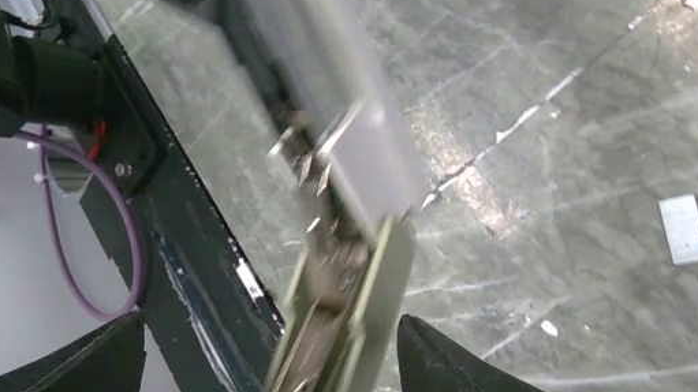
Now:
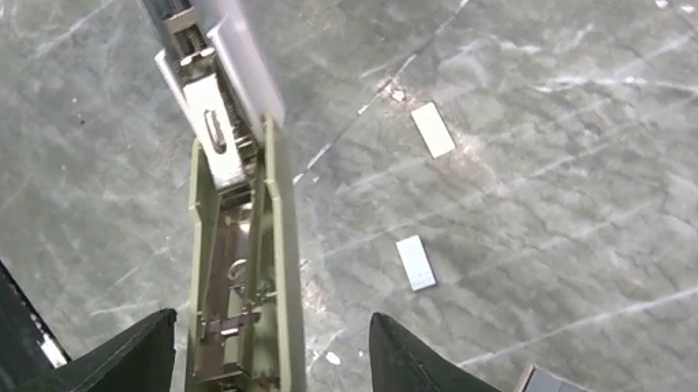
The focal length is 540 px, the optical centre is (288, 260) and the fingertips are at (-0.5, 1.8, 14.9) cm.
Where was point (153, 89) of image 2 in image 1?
[363, 0]
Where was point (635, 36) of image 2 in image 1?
out of view
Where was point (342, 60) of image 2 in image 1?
out of view
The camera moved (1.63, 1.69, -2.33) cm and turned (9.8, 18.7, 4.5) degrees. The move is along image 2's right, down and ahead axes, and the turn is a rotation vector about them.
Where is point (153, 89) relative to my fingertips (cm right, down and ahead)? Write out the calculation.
Same point in image 1: (363, 0)
Lens distortion: small
With the camera's turn undone = (363, 0) rotated by (-9.8, -18.7, -4.5) degrees = (169, 106)
Parallax in y = 106 - 89 = 17 px
Pixels from centre = 106 - 260 = -154 px
Depth = (focal length · move down - pixels from centre · move ahead) / parallax = (540 · 1.69 - (-154) · (-2.33)) / 17 = (912.6 - 358.82) / 17 = 553.78 / 17 = 32.6 cm
Right of the camera = (x - centre x) · depth / focal length = (153 - 288) · 32.6 / 540 = -8.2 cm
Down from the camera = (y - centre y) · depth / focal length = (89 - 260) · 32.6 / 540 = -10.3 cm
Offset = (right, down, depth) - fingertips = (-8.2, -10.3, 32.6) - (-0.5, 1.8, 14.9) = (-7.7, -12.1, 17.7) cm
Between the fingers? no
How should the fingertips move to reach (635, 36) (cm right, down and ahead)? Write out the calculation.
Same point in image 1: out of view, so can't triangulate
Estimated depth ≈ 24.3 cm
Right of the camera ≈ 15.9 cm
Down from the camera ≈ -10.3 cm
Offset = (right, down, depth) - fingertips = (15.9, -10.3, 24.3) - (-0.5, 1.8, 14.9) = (16.4, -12.1, 9.4) cm
Between the fingers? no
